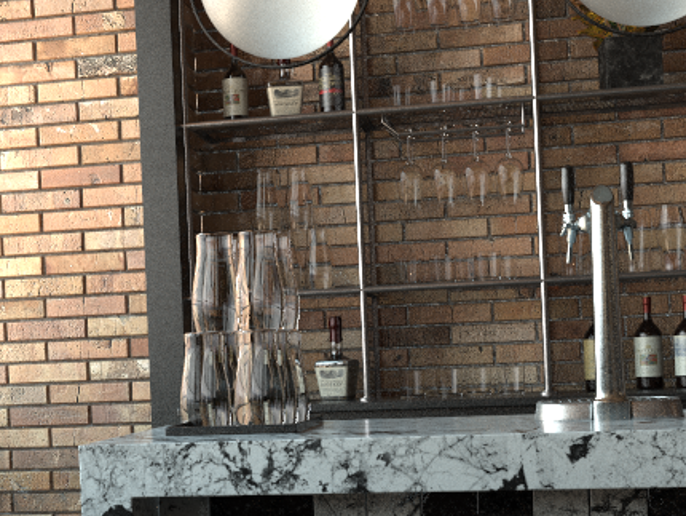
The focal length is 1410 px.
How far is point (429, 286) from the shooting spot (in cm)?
455

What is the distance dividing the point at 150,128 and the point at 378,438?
91.2 inches

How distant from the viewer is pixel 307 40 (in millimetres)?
2939

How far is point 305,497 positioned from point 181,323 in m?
1.89

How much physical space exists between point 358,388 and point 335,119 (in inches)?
36.6

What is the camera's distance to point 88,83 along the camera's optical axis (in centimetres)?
469

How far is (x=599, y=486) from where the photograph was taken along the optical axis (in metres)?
2.52

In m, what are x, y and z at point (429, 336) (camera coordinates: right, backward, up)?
(0.29, -4.91, -0.27)

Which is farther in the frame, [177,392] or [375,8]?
[375,8]

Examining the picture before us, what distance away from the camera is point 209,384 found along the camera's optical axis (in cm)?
287

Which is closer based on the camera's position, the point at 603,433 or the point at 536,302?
the point at 603,433

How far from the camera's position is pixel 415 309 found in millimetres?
4921

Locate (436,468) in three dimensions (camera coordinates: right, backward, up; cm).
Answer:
(17, -255, -38)

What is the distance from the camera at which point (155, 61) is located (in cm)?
466

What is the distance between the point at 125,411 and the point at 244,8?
207 centimetres

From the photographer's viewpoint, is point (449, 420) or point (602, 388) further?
point (449, 420)

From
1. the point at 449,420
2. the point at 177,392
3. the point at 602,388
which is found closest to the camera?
the point at 602,388

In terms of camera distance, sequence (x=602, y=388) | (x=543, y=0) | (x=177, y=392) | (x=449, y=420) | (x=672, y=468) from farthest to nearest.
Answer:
(x=543, y=0) > (x=177, y=392) > (x=449, y=420) > (x=602, y=388) > (x=672, y=468)

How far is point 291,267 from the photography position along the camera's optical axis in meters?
3.08

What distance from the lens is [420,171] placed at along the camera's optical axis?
4630 mm

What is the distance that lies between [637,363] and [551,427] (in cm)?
201

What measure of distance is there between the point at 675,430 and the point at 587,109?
2.51 m

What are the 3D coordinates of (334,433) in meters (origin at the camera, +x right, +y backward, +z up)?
(-0.02, -2.74, -0.34)
